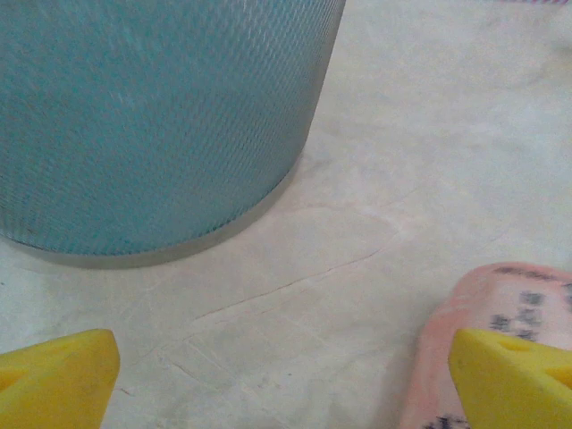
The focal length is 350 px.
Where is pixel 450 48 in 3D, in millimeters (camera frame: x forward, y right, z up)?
(314, 153, 151)

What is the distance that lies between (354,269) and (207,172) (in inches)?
3.67

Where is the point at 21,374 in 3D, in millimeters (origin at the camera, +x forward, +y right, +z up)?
(69, -51, -32)

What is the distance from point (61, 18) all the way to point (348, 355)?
157 millimetres

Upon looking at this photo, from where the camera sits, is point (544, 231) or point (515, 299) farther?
point (544, 231)

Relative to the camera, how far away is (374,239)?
0.644 feet

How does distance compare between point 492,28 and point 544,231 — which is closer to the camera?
point 544,231

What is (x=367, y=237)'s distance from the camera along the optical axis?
0.645 ft

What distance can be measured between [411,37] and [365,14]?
5.2cm

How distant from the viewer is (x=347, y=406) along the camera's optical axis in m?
0.149

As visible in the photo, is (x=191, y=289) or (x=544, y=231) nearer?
(x=191, y=289)

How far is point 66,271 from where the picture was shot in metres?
0.171

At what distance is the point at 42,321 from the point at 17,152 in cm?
9.3

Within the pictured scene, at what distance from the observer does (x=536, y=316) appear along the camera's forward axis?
116 mm

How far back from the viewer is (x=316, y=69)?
15.3 centimetres

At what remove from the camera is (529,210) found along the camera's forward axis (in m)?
0.217

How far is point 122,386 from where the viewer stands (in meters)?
0.146
